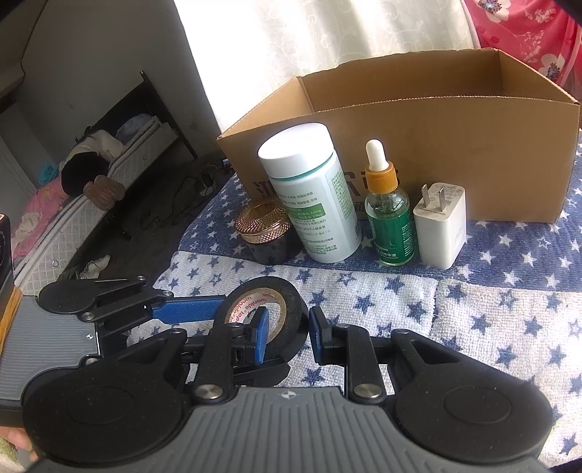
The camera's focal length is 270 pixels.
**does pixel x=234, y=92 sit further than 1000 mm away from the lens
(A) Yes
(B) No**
(B) No

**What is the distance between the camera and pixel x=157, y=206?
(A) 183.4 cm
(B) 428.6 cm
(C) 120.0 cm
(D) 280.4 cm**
(A) 183.4 cm

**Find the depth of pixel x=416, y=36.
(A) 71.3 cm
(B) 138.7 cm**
(A) 71.3 cm

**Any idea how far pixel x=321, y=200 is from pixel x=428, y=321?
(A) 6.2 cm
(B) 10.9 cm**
(B) 10.9 cm

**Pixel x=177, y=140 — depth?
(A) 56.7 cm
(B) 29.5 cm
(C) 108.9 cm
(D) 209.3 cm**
(D) 209.3 cm

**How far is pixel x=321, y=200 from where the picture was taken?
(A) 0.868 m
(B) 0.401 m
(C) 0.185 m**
(C) 0.185 m

